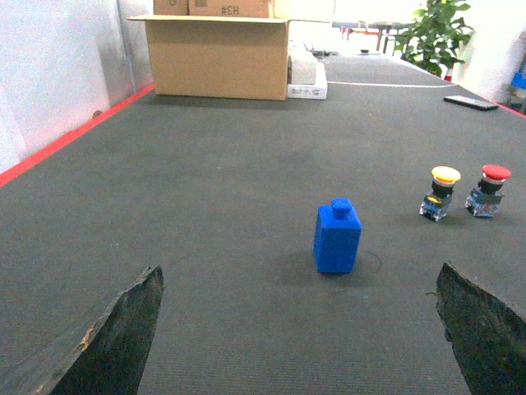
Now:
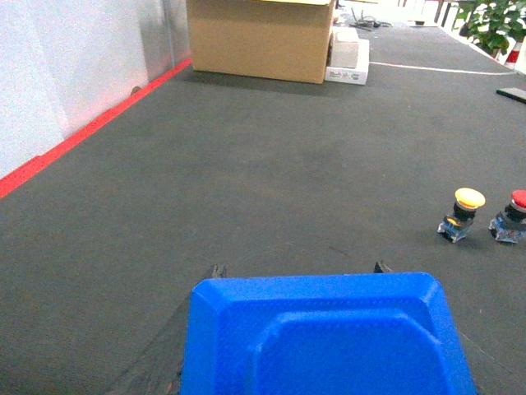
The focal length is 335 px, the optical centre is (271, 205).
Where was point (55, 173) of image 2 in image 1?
[13, 192]
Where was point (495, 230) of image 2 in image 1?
[471, 207]
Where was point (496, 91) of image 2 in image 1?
[444, 99]
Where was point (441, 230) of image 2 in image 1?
[423, 211]
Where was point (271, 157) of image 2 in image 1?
[246, 163]
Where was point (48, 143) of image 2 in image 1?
[3, 164]
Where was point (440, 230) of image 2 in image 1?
[421, 211]
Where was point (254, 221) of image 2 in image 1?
[237, 219]
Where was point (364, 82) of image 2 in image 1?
[324, 97]
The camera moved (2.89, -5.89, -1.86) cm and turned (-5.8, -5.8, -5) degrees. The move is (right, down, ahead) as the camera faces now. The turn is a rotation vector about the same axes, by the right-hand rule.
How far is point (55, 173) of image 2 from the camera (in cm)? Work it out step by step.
Match in image 1: (13, 192)
Lens distortion: small
Without the rotation = (13, 192) rotated by (5.8, 5.8, 5) degrees = (64, 140)
Disparity in y = 140 - 173 = -33 px
Pixels from centre = 140 - 205 = -65 px
Depth = (focal length * move down - pixels from centre * move ahead) / disparity = (335 * (-5.89) - (-65) * (-1.86)) / (-33) = (-1973.15 - 120.9) / (-33) = -2094.05 / (-33) = 63.5 cm
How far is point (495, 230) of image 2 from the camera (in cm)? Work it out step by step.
Match in image 1: (471, 207)
Lens distortion: small
Without the rotation = (471, 207) rotated by (5.8, 5.8, 5) degrees = (521, 192)
Disparity in y = 192 - 230 = -38 px
Pixels from centre = 192 - 205 = -13 px
Depth = (focal length * move down - pixels from centre * move ahead) / disparity = (335 * (-5.89) - (-13) * (-1.86)) / (-38) = (-1973.15 - 24.18) / (-38) = -1997.33 / (-38) = 52.6 cm
